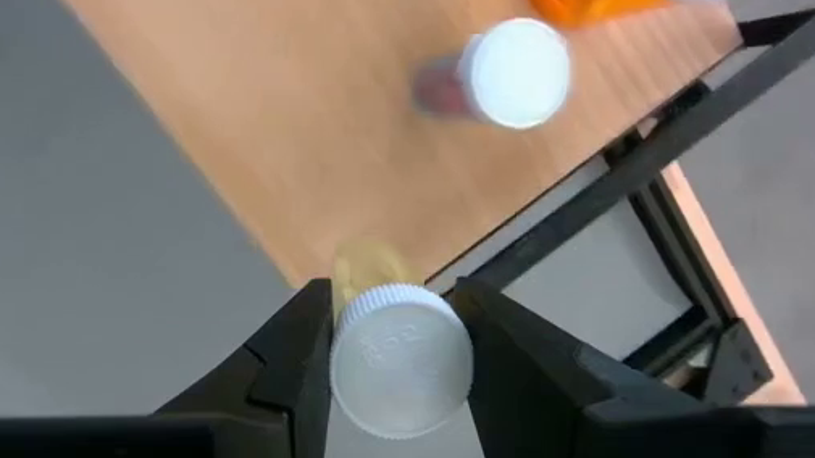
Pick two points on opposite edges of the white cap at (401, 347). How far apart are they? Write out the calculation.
True size: about 2.8 cm
Endpoints: (401, 284), (401, 437)
Apparent size = 437 - 284 = 153 px
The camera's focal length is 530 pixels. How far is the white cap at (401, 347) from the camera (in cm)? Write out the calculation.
Depth = focal length * true size / apparent size = 530 * 2.8 / 153 = 9.7 cm
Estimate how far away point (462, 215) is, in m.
0.196
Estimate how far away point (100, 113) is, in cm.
30.8
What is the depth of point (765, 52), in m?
0.169
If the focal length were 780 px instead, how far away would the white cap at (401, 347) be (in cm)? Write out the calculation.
Depth = focal length * true size / apparent size = 780 * 2.8 / 153 = 14.3 cm
